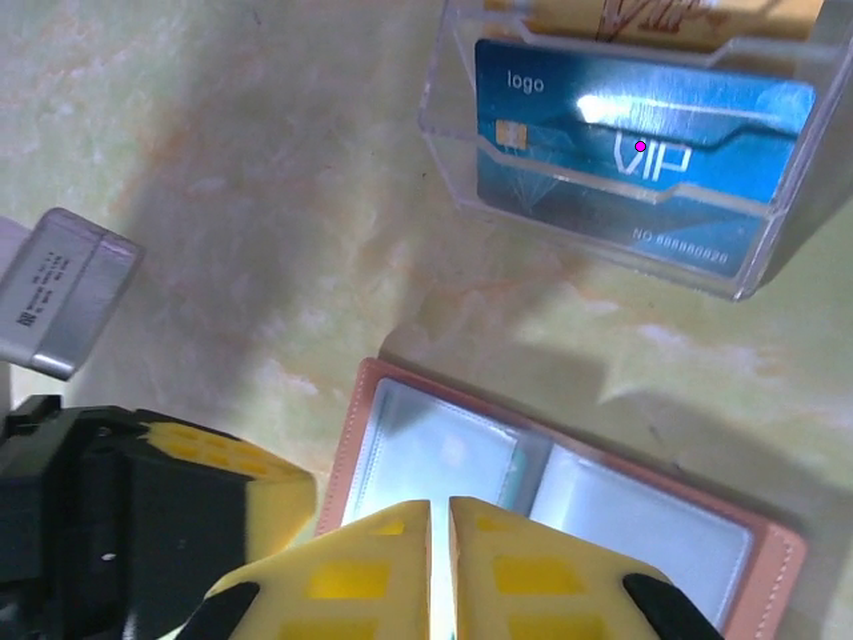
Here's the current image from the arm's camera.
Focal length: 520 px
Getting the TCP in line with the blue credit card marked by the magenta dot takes six centimetres right and six centimetres up.
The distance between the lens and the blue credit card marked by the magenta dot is fourteen centimetres.
